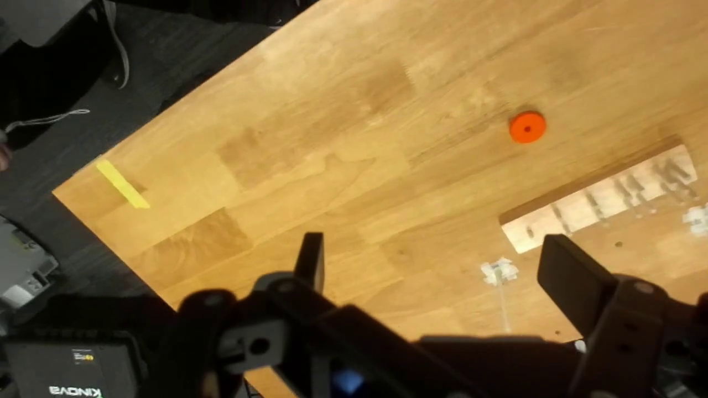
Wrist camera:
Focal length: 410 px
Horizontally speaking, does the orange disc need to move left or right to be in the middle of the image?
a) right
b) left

b

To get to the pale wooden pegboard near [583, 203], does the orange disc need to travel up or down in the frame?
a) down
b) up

a

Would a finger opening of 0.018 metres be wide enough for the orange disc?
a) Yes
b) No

b

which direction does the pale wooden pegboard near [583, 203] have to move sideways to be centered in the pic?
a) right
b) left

b

